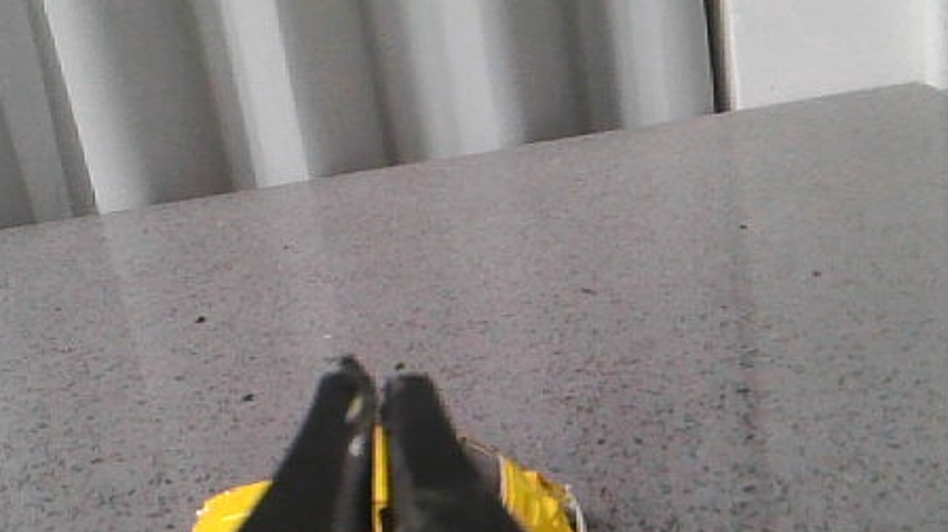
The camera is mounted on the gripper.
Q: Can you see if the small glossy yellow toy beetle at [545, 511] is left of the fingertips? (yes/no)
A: No.
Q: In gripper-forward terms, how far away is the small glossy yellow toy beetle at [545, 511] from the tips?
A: Around 11.6 cm to go.
